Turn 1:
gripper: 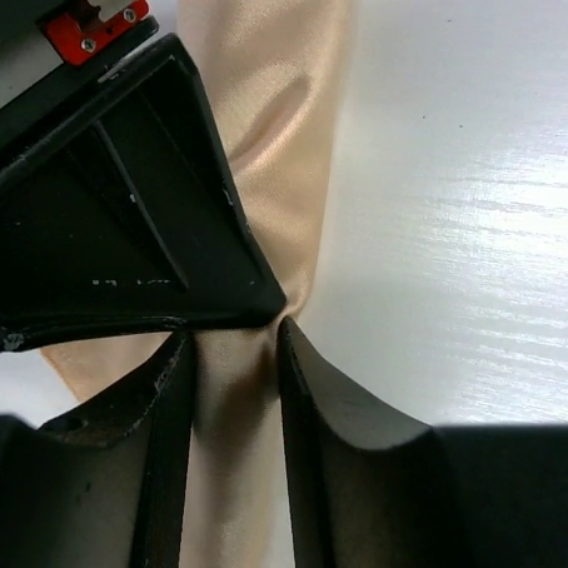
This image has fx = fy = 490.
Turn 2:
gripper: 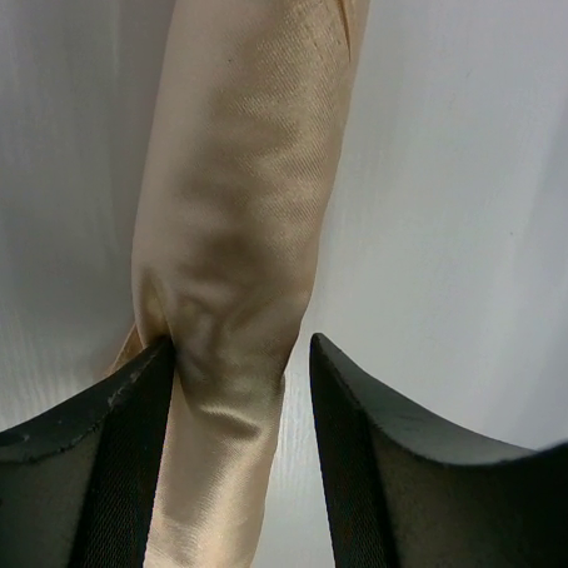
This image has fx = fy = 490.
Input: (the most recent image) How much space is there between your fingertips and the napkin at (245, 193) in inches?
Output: 2 inches
